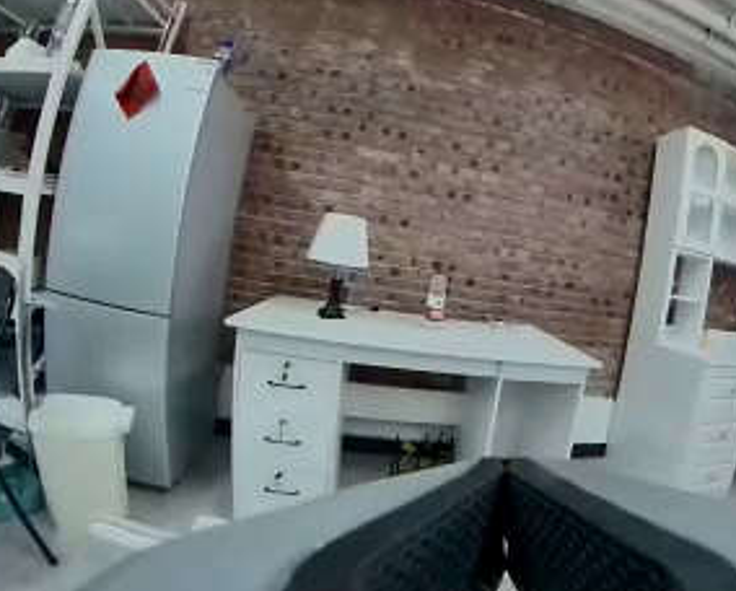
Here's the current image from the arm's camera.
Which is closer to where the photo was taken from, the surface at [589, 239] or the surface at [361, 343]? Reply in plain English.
The closer one is the surface at [361, 343].
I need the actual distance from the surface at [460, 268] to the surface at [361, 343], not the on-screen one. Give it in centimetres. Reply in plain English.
86 centimeters or so.
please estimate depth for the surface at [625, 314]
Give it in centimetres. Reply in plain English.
Looks like 186 centimeters.
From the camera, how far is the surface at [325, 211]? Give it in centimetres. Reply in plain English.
187 centimeters from the camera.
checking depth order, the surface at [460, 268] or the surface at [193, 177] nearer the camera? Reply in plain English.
That's the surface at [193, 177].
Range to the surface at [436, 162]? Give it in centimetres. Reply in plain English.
181 centimeters from the camera.
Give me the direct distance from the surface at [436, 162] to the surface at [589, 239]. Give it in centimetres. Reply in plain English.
About 91 centimeters, straight-line.
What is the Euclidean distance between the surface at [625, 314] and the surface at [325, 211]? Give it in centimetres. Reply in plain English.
Just about 170 centimeters.
